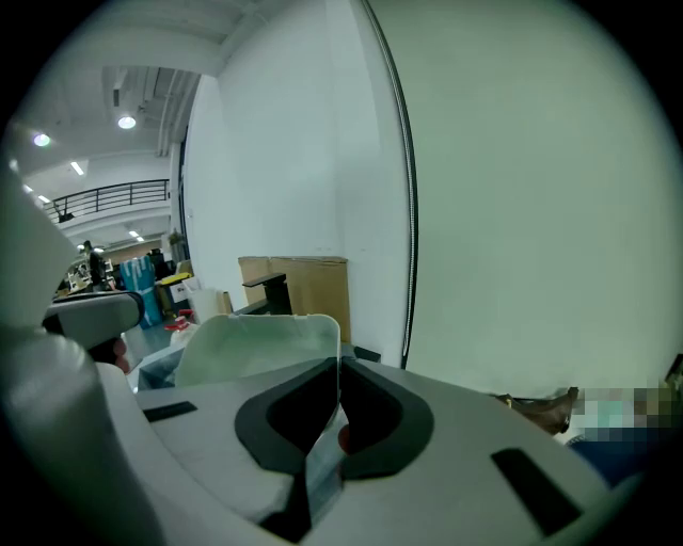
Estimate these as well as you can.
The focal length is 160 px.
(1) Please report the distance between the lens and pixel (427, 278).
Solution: 46 cm.
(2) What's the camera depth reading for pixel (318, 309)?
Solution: 43 cm.
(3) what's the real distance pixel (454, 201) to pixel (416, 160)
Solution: 16 cm.
